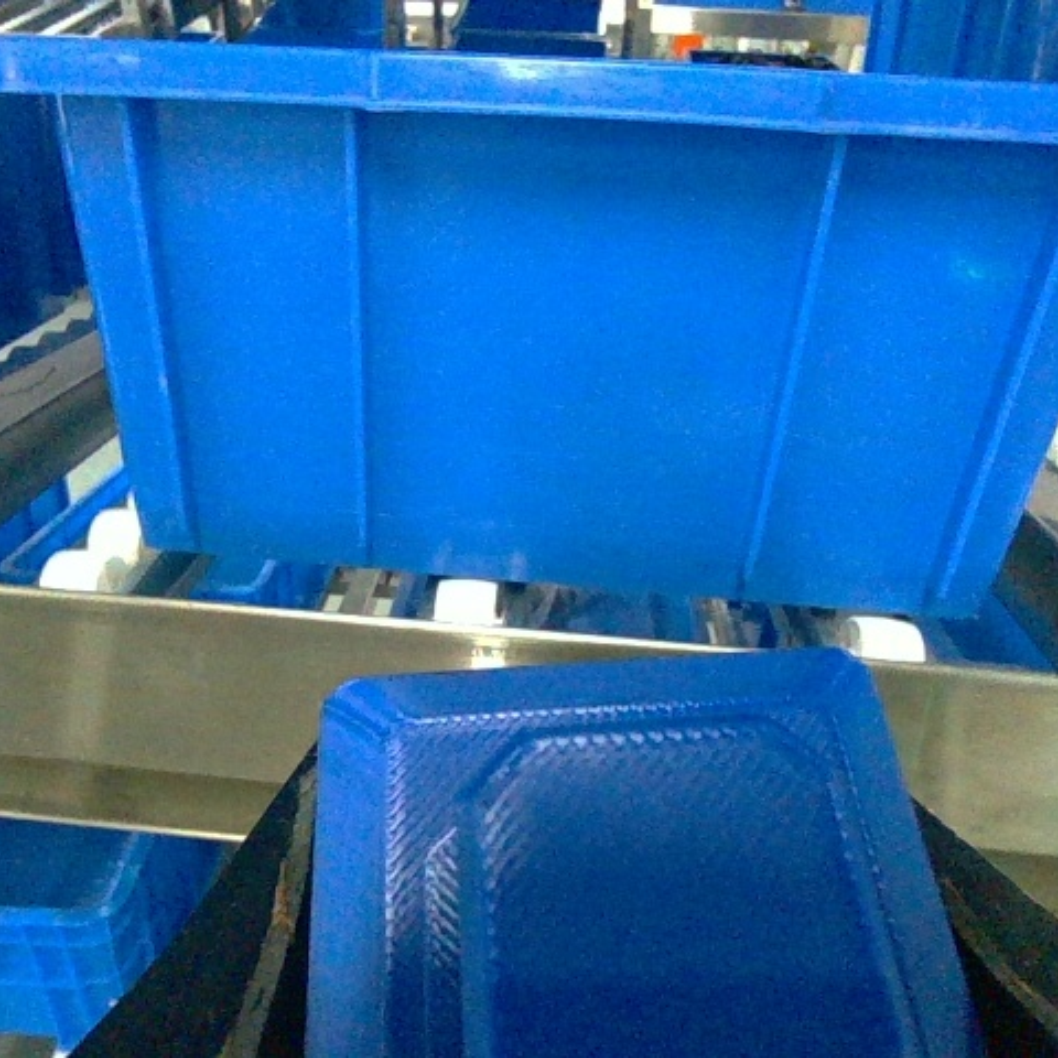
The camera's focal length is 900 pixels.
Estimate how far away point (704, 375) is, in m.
0.278
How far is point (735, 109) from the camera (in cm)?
22.9
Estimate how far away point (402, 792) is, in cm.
6.7
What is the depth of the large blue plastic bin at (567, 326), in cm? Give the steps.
Actual span: about 16.3 cm
Endpoints: (554, 581), (582, 61)
Span in pixels = sqrt((582 - 554)^2 + (581 - 61)^2) = 521 px
Depth = focal length * actual span / span in pixels = 900 * 16.3 / 521 = 28.2 cm
